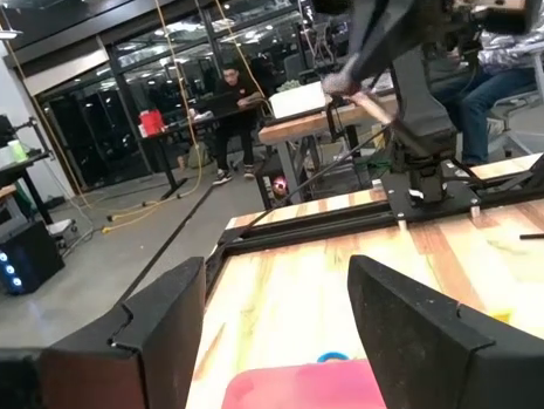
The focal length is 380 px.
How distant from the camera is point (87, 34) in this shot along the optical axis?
4.653 meters

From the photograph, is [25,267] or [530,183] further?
[25,267]

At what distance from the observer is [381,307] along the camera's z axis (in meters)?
0.088

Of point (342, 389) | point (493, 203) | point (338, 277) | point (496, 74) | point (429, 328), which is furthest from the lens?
point (496, 74)

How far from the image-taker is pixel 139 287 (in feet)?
8.664

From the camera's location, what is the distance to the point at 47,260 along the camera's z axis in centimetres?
334.5

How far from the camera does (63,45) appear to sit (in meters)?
4.714

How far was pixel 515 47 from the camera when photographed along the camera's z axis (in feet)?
7.042

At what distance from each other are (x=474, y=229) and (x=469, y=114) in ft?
6.419

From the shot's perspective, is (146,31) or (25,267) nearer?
(25,267)

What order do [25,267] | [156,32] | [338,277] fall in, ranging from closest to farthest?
1. [338,277]
2. [25,267]
3. [156,32]

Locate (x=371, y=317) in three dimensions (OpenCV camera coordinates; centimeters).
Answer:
(2.4, 2.7, 9.2)

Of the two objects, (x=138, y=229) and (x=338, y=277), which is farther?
(x=138, y=229)

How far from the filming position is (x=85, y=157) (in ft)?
17.222

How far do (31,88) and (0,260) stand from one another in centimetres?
295.4

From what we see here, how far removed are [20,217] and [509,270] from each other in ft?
12.929

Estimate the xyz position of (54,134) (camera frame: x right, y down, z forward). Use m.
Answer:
(-3.039, -0.980, 5.083)

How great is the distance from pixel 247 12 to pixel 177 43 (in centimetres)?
94.0

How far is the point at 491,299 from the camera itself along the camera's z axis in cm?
42.5

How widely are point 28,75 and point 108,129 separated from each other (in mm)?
1241

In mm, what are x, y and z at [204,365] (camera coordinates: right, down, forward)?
(-82, 193, 449)

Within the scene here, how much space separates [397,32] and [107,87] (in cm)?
538.8

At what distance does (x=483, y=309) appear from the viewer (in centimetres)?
41.3
